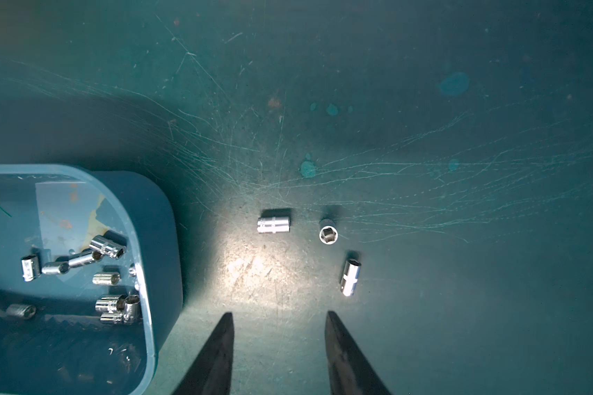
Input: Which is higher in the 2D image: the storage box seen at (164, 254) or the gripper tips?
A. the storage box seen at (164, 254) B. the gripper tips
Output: A
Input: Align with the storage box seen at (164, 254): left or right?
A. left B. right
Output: A
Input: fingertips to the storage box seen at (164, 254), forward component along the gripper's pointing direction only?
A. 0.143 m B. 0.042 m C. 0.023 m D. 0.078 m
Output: D
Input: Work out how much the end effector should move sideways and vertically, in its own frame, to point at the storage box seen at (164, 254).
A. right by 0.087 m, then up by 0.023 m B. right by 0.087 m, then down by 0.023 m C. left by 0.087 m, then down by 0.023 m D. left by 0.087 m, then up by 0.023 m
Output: C
